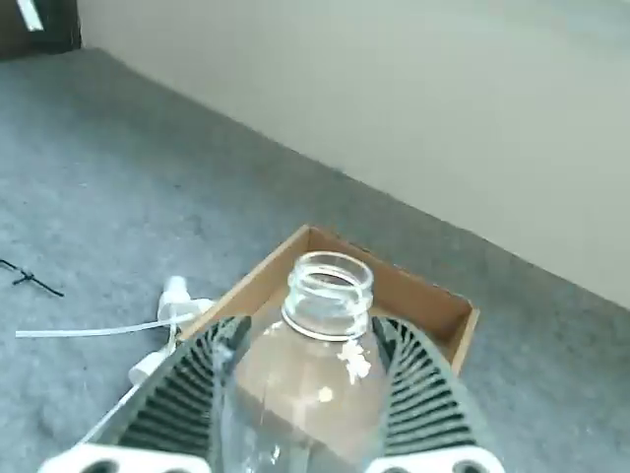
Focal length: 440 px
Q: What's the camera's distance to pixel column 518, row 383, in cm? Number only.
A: 34
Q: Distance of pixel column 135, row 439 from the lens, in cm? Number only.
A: 8
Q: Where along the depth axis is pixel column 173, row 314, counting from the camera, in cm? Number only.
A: 31
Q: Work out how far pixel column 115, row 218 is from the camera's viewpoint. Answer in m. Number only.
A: 0.40
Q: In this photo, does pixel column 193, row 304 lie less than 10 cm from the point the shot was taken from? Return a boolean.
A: False
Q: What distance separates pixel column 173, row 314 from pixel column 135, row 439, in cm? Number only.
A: 24
